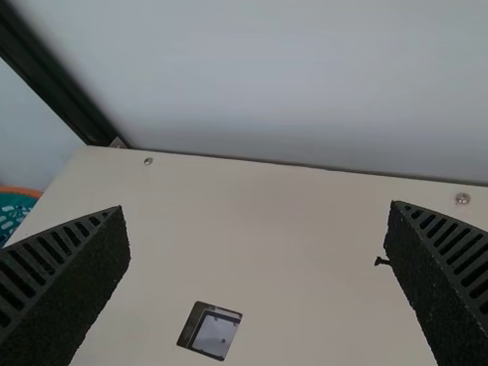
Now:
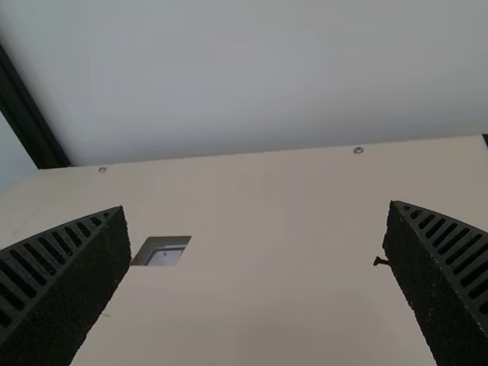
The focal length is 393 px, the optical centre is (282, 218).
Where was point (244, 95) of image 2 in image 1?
[318, 96]
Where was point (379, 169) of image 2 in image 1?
out of view
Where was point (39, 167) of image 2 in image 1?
[86, 143]
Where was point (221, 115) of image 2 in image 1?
[287, 114]
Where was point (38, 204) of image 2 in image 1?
[87, 209]
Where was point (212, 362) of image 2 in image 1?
out of view
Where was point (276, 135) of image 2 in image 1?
[358, 143]
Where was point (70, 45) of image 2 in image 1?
[92, 17]
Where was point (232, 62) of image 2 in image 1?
[303, 56]
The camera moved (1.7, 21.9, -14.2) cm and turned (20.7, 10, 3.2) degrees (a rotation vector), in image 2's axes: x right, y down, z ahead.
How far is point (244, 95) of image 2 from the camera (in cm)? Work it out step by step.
In image 1: (318, 96)
Lens distortion: small
With the camera's turn undone = (318, 96) rotated by (-20.7, -10, -3.2) degrees = (246, 242)
Disparity in y = 242 − 95 = 147 px
Pixels from centre = 242 − 218 = 24 px
Depth = (focal length × move down − pixels from centre × move ahead) / disparity = (393 × 21.9 − 24 × (-14.2)) / 147 = (8606.7 − (-340.8)) / 147 = 8947.5 / 147 = 60.9 cm
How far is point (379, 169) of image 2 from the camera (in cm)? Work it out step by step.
In image 1: out of view, so can't triangulate
Depth ≈ 51.0 cm
